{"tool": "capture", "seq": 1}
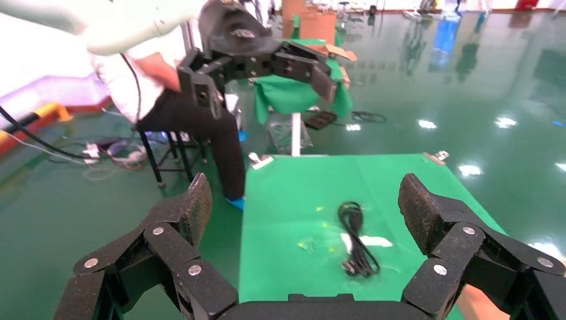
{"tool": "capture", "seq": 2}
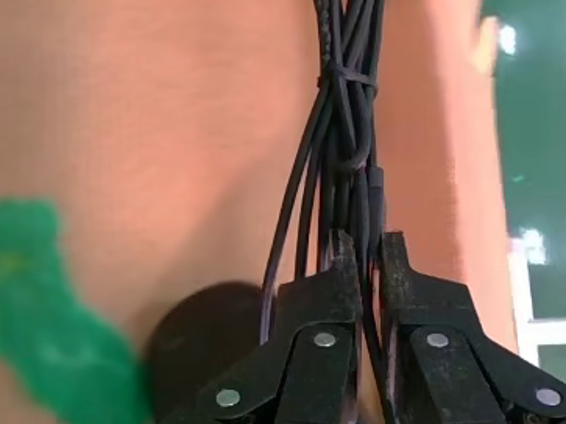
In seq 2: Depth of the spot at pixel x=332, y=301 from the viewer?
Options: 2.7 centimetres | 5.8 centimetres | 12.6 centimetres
12.6 centimetres

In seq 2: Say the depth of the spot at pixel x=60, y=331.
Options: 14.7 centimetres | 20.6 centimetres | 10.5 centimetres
20.6 centimetres

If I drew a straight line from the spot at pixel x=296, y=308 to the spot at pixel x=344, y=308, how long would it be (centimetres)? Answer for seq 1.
1.1 centimetres

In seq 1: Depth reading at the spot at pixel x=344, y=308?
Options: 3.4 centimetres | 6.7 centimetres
6.7 centimetres

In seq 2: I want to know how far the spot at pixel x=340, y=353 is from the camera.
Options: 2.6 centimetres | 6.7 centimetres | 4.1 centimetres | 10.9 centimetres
10.9 centimetres

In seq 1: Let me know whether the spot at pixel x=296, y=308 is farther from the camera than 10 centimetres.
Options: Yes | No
No

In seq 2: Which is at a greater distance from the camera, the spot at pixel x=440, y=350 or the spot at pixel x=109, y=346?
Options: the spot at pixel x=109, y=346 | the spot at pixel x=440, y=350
the spot at pixel x=109, y=346

